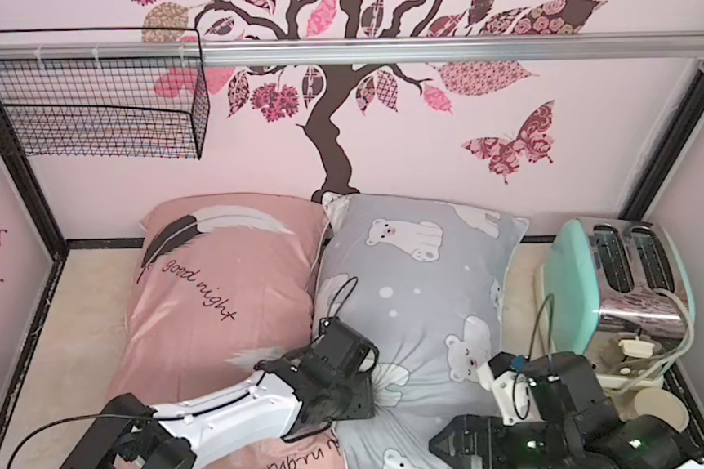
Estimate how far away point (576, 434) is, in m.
0.59
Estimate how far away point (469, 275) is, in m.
1.00
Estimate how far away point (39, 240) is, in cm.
121.7
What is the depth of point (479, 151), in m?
1.15
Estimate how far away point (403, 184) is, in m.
1.21
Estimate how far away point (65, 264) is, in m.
1.22
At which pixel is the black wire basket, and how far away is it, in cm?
(129, 109), 81.9 cm
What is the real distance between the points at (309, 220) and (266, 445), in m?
0.49
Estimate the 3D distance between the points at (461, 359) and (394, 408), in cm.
12.3
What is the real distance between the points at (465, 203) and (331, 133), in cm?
29.2
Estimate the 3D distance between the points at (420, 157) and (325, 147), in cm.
18.7
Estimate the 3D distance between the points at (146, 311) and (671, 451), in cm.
74.3
